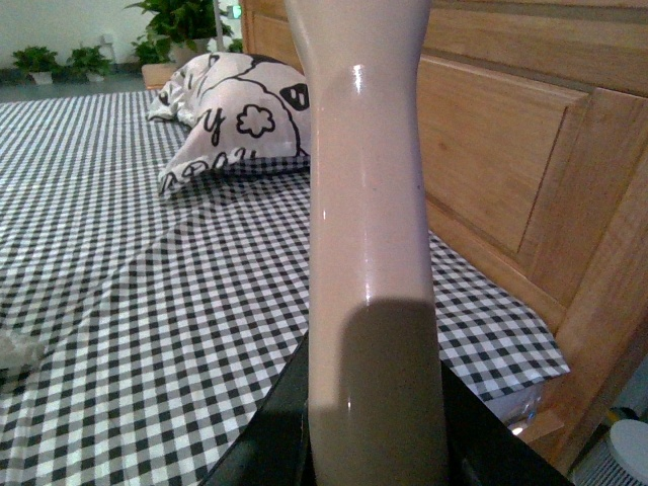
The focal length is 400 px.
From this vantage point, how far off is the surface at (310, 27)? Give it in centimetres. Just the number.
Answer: 9
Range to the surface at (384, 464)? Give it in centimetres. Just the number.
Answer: 6
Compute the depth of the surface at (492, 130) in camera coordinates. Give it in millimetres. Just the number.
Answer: 493
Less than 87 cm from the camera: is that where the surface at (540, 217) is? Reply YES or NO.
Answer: YES.
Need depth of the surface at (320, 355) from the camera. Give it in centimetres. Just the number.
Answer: 7
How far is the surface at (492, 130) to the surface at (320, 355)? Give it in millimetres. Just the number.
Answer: 497
